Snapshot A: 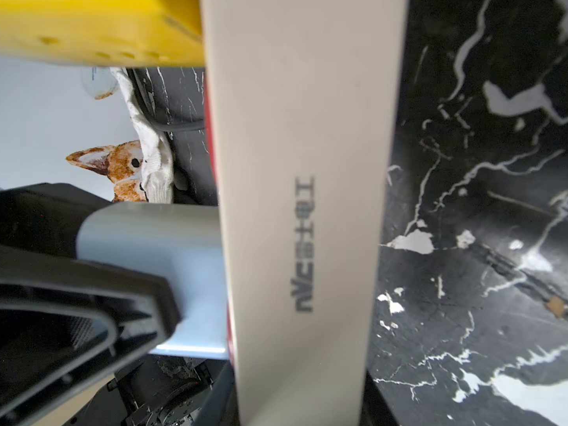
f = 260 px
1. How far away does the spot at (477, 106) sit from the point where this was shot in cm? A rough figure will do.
It's 8 centimeters away.
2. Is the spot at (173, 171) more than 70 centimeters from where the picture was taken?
No
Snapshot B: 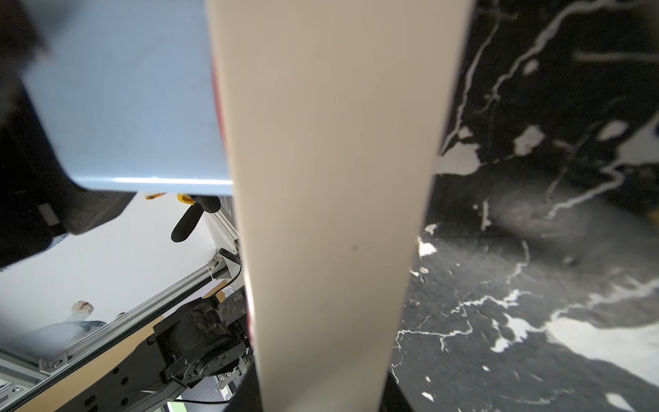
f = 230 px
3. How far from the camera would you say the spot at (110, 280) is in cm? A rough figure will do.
Estimated at 50 centimeters.
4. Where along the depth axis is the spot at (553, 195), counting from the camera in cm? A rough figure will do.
I'd say 7 centimeters.
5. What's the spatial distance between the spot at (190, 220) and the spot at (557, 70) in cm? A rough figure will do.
39 centimeters or so.
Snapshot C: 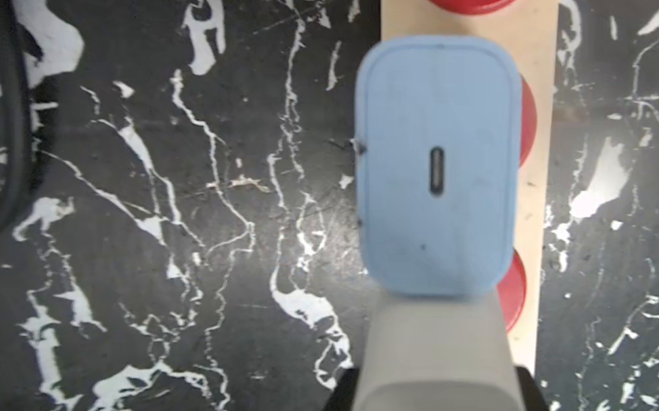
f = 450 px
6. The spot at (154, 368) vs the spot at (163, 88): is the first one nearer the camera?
No
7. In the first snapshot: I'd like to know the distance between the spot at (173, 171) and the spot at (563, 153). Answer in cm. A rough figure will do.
33 centimeters or so.
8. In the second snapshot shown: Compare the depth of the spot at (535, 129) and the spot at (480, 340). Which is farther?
My answer is the spot at (480, 340).
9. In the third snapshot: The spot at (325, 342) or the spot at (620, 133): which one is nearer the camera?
It looks like the spot at (620, 133) is nearer.
